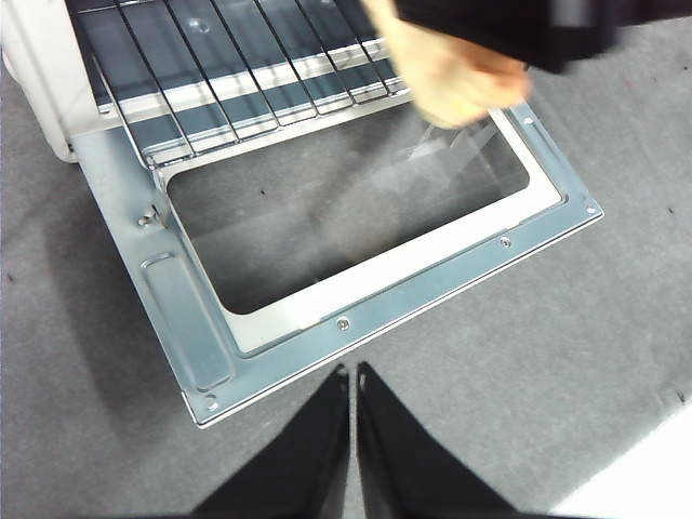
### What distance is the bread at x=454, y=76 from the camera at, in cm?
Around 20.1 cm.

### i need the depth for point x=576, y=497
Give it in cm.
30.4 cm.

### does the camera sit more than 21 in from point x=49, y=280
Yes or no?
no

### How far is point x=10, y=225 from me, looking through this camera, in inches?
Somewhere near 10.7 in.

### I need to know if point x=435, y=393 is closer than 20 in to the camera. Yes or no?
yes

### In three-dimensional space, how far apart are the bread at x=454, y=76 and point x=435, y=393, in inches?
They're about 7.4 in apart.

